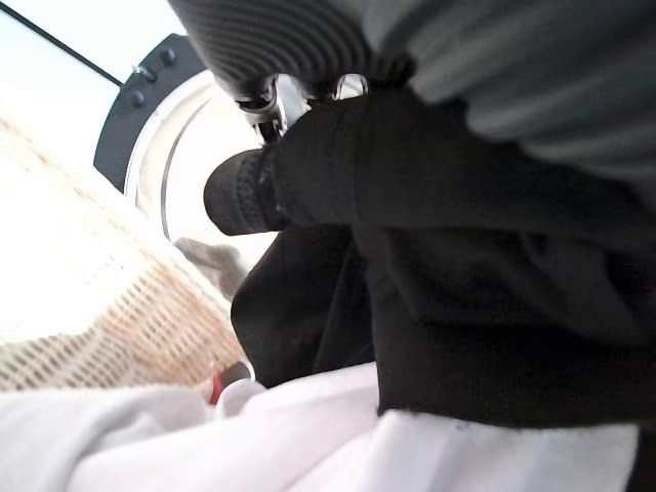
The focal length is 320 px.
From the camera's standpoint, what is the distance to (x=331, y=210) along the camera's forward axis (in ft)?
0.24

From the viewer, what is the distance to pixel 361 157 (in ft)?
0.21

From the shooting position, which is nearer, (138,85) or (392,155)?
(392,155)

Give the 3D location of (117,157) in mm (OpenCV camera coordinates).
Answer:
(-235, -115, 347)

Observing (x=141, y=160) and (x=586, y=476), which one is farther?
(x=141, y=160)

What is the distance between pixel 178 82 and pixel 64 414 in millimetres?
360

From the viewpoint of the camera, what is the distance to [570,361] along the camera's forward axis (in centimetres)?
6.7

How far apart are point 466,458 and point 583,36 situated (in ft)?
0.25

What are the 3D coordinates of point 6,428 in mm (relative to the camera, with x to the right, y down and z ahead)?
(-94, 47, 91)

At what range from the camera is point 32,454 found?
0.09 m

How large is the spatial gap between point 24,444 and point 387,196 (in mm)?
119

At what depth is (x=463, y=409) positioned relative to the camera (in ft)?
0.22

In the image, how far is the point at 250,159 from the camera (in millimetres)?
97

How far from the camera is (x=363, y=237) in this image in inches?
3.33

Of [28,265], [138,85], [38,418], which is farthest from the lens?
[138,85]

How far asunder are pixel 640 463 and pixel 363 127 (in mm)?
93

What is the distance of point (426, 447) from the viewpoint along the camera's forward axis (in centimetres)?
6.9

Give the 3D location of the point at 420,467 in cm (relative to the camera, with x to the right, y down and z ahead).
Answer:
(1.8, 4.3, 6.9)

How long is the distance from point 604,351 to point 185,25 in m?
0.11

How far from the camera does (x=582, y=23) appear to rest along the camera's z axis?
3.5 cm

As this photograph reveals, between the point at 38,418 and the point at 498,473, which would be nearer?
the point at 498,473

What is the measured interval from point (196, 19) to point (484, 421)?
9.9 cm

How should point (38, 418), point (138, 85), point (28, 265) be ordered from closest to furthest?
point (38, 418)
point (28, 265)
point (138, 85)
